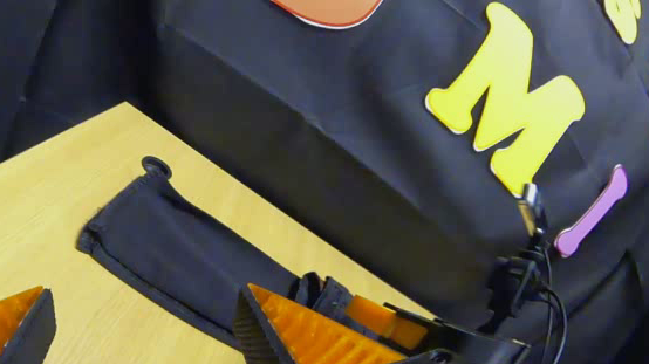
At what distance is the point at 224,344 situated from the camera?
0.371 m

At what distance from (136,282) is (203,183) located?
298 mm

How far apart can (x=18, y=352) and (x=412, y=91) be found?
68.6cm

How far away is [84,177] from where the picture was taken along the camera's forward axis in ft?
1.344

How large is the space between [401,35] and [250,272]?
1.657ft

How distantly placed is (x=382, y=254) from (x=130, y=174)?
0.561 metres

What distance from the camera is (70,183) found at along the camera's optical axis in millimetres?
382

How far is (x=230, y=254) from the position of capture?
0.478 metres

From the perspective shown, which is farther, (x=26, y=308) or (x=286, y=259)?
(x=286, y=259)

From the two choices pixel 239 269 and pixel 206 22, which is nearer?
pixel 239 269

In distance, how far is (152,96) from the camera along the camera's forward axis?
624 millimetres

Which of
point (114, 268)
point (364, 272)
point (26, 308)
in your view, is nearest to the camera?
point (26, 308)

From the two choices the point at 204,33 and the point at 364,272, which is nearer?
the point at 204,33

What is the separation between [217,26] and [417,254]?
26.04 inches

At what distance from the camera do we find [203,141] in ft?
2.189

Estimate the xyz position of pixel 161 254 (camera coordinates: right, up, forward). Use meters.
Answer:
(-0.180, -0.098, 0.393)

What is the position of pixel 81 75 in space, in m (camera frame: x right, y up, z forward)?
(-0.457, 0.239, 0.584)

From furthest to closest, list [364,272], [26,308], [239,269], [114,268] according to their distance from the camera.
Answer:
[364,272]
[239,269]
[114,268]
[26,308]

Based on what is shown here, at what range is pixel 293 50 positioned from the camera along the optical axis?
611mm

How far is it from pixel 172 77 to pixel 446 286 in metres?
0.806

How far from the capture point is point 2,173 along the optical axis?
1.000ft

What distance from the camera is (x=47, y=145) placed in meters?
0.395

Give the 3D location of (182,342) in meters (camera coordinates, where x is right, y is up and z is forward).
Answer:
(-0.127, -0.190, 0.335)
